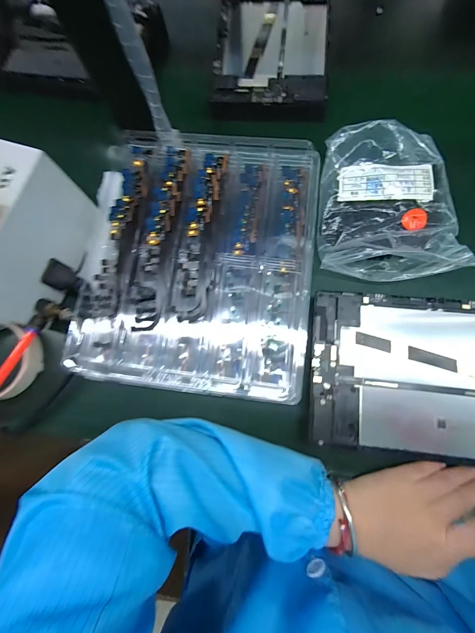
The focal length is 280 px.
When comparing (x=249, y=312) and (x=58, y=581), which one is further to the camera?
(x=249, y=312)

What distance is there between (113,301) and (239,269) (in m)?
0.13

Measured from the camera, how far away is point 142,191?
29.6cm

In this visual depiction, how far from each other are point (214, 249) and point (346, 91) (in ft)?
3.53

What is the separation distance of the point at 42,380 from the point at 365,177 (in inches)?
16.50

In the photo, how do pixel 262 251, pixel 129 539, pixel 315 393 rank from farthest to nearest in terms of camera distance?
pixel 262 251, pixel 315 393, pixel 129 539

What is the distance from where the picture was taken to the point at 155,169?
0.30 metres

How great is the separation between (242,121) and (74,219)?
0.781ft

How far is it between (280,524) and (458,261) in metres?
0.29

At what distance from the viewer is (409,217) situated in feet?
0.99

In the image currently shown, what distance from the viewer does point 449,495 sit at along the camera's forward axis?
0.24 meters

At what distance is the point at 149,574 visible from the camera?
19.0cm

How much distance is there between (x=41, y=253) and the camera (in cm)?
27.3

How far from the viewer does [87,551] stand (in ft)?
0.57

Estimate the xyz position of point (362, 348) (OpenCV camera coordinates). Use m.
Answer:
(0.121, 0.031, 0.268)

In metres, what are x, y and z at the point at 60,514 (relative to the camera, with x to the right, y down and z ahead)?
(-0.120, 0.134, 0.186)

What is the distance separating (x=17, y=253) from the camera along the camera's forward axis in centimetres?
25.0

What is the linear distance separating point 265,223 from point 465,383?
247 millimetres

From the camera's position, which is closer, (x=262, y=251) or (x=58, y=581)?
(x=58, y=581)

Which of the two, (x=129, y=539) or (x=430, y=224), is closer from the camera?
(x=129, y=539)

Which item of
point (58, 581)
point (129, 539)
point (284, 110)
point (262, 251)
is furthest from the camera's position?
point (284, 110)

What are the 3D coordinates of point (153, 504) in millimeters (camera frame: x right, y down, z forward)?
(-63, 143, 209)

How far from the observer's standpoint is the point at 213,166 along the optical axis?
0.30 meters
